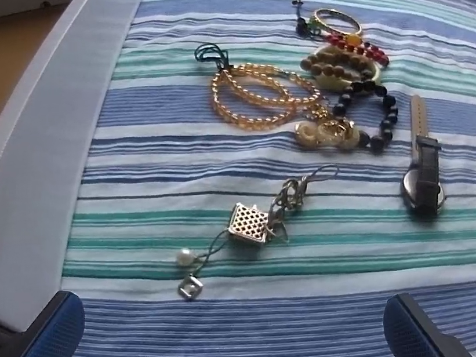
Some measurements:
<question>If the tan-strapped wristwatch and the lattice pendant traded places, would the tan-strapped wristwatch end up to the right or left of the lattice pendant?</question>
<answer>left</answer>
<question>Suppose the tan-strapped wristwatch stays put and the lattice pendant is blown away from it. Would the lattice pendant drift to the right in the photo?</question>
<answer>no</answer>
